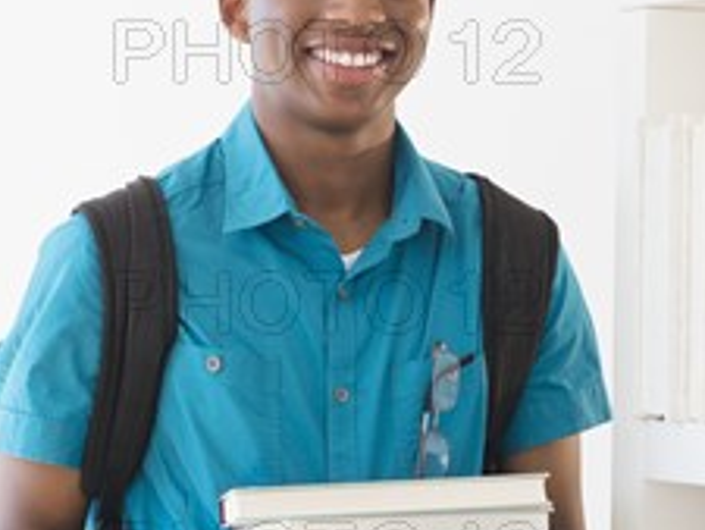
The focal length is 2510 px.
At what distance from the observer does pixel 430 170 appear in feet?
8.50

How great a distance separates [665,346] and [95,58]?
5.03 feet

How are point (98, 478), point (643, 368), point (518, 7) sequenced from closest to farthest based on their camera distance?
point (98, 478) → point (643, 368) → point (518, 7)

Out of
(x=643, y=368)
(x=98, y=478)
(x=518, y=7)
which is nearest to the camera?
(x=98, y=478)

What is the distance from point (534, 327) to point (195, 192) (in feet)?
1.18

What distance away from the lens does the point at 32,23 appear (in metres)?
4.02

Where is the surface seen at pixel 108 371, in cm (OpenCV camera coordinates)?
(-23, 10, 237)

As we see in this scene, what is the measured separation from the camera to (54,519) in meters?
2.39

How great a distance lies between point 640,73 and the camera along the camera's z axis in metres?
2.83

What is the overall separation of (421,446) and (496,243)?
232 mm

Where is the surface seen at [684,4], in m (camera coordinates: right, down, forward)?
(0.37, -0.29, 2.82)

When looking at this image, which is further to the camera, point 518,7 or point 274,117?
point 518,7

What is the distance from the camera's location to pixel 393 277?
2.48 metres

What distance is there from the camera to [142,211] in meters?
2.43

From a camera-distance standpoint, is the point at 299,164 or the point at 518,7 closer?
the point at 299,164

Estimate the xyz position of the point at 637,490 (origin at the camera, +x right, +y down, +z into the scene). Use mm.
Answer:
(322, 254, 2823)

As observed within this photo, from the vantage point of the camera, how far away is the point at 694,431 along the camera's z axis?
276 centimetres

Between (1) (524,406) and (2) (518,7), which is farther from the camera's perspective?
(2) (518,7)

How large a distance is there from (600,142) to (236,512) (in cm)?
207

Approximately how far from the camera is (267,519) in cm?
231

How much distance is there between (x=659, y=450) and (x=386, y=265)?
19.3 inches

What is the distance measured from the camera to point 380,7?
2.51 metres

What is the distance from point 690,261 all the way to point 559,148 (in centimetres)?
152
